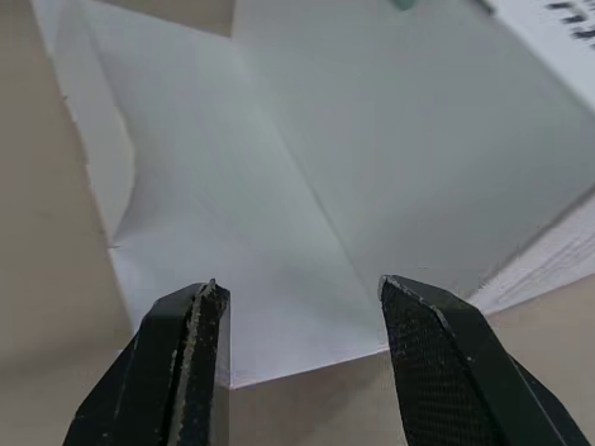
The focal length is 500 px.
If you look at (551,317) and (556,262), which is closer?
(556,262)

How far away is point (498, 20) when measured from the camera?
0.106m

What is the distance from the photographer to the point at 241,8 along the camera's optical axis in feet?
0.682

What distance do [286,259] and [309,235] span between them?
0.041ft

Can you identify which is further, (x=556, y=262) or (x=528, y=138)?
(x=556, y=262)

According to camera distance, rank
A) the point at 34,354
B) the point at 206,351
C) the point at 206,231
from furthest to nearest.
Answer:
the point at 206,231
the point at 34,354
the point at 206,351

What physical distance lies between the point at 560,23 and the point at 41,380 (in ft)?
0.480

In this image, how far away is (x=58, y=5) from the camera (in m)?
0.207

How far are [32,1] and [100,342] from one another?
15.9 centimetres

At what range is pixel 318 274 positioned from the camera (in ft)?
0.486

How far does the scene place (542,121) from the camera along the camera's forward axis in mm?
100

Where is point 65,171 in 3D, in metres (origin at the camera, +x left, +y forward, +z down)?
(0.078, 0.161, -0.017)

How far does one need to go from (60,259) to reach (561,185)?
0.130m

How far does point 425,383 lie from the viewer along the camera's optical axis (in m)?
0.078

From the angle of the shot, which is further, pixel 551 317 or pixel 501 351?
pixel 551 317

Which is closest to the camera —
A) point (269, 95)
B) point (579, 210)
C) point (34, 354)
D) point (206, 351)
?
point (206, 351)

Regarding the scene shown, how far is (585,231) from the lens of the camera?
113mm

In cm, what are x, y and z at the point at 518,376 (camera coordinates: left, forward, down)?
(-2.9, 6.6, 2.0)

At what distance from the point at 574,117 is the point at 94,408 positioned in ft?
0.308

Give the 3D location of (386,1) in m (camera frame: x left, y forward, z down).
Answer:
(-0.022, 0.129, -0.055)

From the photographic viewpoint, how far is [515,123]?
105 mm

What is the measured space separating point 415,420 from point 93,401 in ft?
0.168

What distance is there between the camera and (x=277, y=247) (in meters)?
0.150
